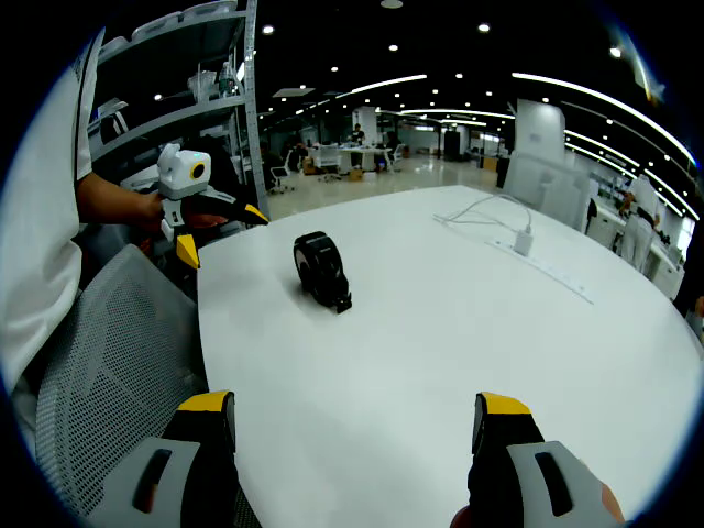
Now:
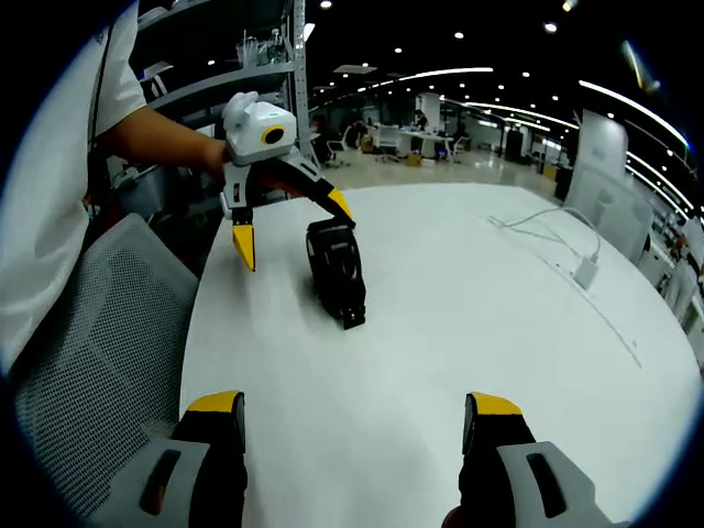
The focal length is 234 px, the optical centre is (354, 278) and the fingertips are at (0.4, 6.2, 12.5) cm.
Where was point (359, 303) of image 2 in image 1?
[344, 293]
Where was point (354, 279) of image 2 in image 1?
[338, 276]
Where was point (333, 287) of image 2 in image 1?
[324, 281]
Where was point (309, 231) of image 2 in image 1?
[297, 244]
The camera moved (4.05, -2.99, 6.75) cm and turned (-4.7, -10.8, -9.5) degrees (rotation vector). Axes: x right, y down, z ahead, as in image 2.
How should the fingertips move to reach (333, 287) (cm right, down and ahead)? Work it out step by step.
In image 1: (324, 281)
Lens distortion: small
Corrected for the turn = (324, 281) rotated by (4.7, 10.8, 9.5) degrees = (370, 261)
Disparity in x = 370 - 333 = 37 px
Pixels from centre = 370 - 354 = 16 px
Depth = (focal length · move right - pixels from centre · move ahead) / disparity = (234 · 4.05 - 16 · 6.75) / 37 = (947.7 - 108) / 37 = 839.7 / 37 = 22.7 cm
Right of the camera = (x - centre x) · depth / focal length = (333 - 354) · 22.7 / 234 = -2.0 cm
Down from the camera = (y - centre y) · depth / focal length = (287 - 278) · 22.7 / 234 = 0.9 cm
Offset = (right, down, depth) - fingertips = (-2.0, 0.9, 22.7) - (0.4, 6.2, 12.5) = (-2.4, -5.3, 10.2) cm
Between the fingers? no
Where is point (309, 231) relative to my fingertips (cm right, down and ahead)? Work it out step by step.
In image 1: (297, 244)
Lens distortion: small
Corrected for the turn = (297, 244) rotated by (4.7, 10.8, 9.5) degrees = (349, 220)
Disparity in x = 349 - 309 = 40 px
Pixels from centre = 349 - 354 = -5 px
Depth = (focal length · move right - pixels from centre · move ahead) / disparity = (234 · 4.05 - (-5) · 6.75) / 40 = (947.7 - (-33.75)) / 40 = 981.45 / 40 = 24.5 cm
Right of the camera ≈ -4.9 cm
Down from the camera ≈ -5.1 cm
Offset = (right, down, depth) - fingertips = (-4.9, -5.1, 24.5) - (0.4, 6.2, 12.5) = (-5.3, -11.3, 12.0) cm
Between the fingers? no
